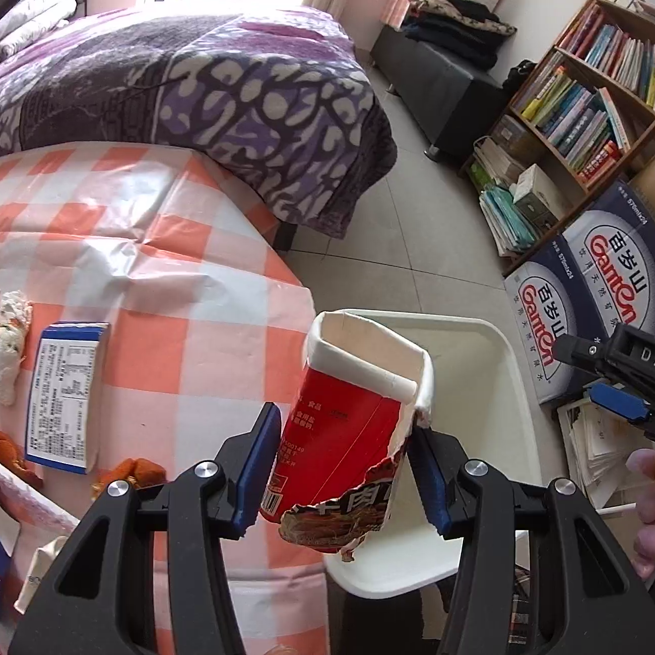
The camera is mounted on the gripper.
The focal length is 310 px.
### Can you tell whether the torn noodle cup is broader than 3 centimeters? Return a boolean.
true

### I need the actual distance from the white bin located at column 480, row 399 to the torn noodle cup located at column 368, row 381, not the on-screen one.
28.2 centimeters

